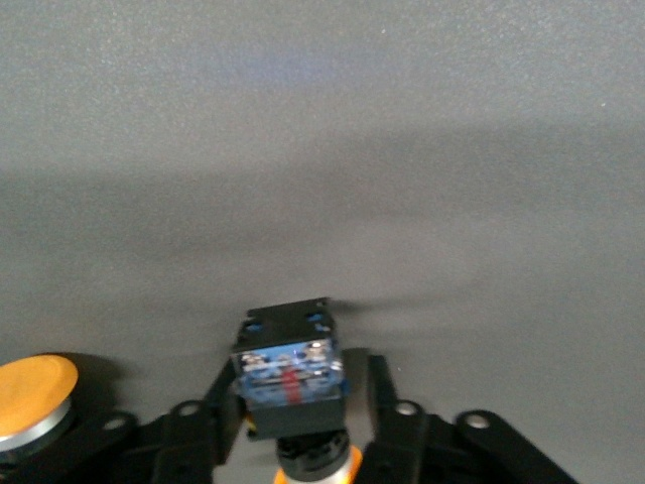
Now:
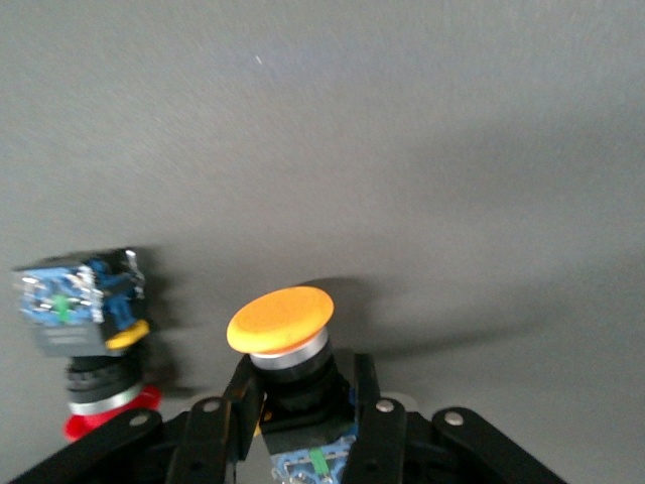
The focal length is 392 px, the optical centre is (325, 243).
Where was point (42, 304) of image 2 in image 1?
out of view
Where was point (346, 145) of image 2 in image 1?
[82, 216]
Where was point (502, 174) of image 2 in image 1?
[237, 275]
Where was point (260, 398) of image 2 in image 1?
moved
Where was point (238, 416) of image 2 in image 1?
on the gripper
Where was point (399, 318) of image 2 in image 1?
[133, 384]
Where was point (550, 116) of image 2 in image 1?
[284, 234]
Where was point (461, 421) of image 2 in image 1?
on the gripper
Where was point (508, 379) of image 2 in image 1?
[234, 448]
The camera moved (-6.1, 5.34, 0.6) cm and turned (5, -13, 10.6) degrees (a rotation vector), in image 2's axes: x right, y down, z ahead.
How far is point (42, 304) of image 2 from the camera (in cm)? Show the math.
In image 1: out of view, so can't triangulate
Depth ≈ 15.6 cm
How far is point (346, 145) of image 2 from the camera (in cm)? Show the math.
In image 1: (82, 216)
Lens distortion: small
Corrected for the turn = (82, 216) rotated by (-5, 13, -10.6) degrees = (193, 284)
Disparity in x = 193 − 346 = -153 px
Pixels from centre = 193 − 325 = -132 px
Depth = (focal length × move right − pixels from centre × move ahead) ÷ disparity = (392 × (-6.1) − (-132) × 0.6) ÷ (-153) = (-2391.2 − (-79.2)) ÷ (-153) = -2312 ÷ (-153) = 15.1 cm
